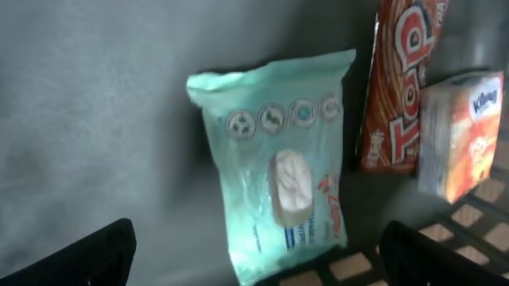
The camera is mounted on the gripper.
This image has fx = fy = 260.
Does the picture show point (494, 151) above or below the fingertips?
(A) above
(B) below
A
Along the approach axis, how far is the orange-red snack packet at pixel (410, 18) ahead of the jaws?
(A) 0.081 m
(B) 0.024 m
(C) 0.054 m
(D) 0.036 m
A
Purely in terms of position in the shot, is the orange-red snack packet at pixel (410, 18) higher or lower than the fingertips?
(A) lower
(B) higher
B
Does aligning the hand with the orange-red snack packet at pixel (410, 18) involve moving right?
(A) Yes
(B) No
A
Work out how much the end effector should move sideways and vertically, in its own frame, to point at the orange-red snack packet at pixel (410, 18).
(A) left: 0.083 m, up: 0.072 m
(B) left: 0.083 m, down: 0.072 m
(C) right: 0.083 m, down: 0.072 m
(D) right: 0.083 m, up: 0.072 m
D
